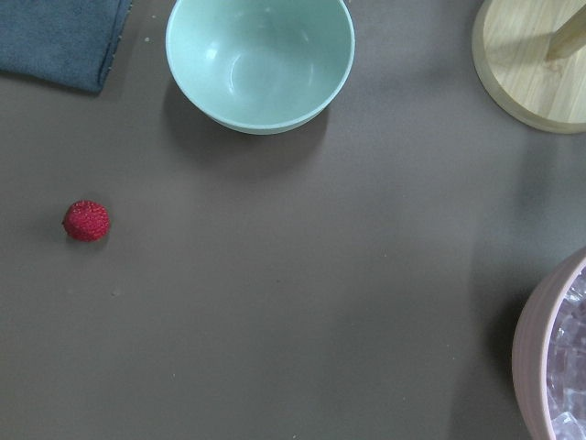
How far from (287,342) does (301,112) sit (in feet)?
0.581

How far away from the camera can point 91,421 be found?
1.019ft

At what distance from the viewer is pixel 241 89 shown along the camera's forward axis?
0.349 meters

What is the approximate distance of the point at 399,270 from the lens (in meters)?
0.335

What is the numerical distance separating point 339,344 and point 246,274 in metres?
0.089

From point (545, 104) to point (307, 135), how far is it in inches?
7.82

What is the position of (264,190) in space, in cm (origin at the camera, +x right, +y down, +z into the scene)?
(-2.4, -2.3, 34.2)

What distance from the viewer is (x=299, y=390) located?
31.9 centimetres

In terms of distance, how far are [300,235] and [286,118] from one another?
92 mm

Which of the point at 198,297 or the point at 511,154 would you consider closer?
the point at 198,297

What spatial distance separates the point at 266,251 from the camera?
334mm

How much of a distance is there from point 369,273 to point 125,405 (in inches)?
8.19

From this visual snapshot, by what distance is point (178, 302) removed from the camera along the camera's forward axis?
32.6 cm

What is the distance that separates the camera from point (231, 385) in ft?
1.042

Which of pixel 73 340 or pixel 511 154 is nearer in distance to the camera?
pixel 73 340

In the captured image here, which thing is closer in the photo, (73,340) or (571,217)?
(73,340)

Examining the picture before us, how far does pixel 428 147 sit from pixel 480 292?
12.4 cm

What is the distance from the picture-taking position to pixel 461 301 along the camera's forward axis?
33.3 centimetres

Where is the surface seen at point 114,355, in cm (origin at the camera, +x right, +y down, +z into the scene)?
(-13.5, 10.3, 31.8)

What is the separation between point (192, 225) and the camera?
336 mm

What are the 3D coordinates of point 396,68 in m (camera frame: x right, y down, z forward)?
(0.088, -0.129, 0.363)
